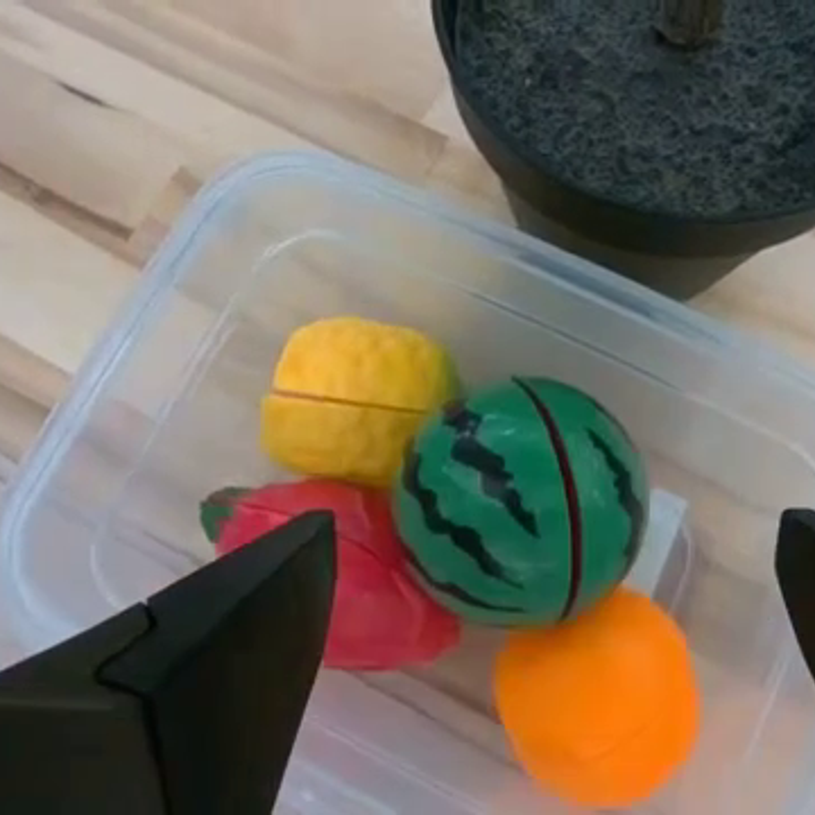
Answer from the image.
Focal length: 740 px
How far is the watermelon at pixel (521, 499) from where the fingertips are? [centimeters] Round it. 5 centimeters
